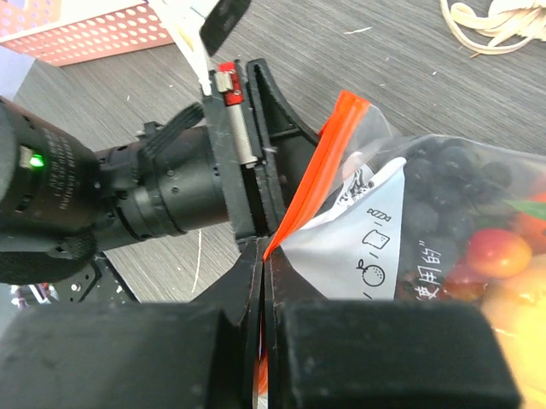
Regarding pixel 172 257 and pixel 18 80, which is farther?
pixel 18 80

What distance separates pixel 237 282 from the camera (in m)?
0.095

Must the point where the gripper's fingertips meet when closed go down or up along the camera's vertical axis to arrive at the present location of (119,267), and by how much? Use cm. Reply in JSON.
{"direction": "down", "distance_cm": 5.4}

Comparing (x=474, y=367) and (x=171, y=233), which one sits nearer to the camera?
(x=474, y=367)

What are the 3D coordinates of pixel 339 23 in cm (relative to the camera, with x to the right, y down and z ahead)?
(6.8, -17.9, 32.2)

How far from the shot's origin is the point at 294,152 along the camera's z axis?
0.176 metres

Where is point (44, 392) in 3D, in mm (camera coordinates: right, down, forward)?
(-20, 16, 29)

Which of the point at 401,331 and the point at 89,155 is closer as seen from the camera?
the point at 401,331

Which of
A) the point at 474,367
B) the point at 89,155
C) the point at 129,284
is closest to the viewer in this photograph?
the point at 474,367

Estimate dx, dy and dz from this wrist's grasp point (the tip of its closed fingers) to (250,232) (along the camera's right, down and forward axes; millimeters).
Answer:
(-6, -7, 10)

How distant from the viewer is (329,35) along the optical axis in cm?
32.5

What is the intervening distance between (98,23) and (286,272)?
0.393m

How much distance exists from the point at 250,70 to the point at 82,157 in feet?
0.287

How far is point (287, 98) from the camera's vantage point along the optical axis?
338mm

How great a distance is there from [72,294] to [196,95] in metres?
0.295

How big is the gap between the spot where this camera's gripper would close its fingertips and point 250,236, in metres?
0.013

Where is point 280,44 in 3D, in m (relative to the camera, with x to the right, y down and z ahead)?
(0.012, -0.170, 0.346)

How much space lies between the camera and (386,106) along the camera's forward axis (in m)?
0.298

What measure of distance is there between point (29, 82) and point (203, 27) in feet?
1.666

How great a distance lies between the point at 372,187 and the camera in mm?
187

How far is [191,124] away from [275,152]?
0.045 m

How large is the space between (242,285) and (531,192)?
256 millimetres

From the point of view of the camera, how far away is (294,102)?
334 millimetres

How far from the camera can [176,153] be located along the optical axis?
0.170 metres

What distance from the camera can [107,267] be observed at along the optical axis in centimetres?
41.5

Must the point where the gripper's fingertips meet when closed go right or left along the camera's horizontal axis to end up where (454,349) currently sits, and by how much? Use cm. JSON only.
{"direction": "right", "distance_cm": 2.0}

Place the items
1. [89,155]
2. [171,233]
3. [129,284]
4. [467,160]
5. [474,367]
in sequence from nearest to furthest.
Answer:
[474,367], [89,155], [171,233], [467,160], [129,284]
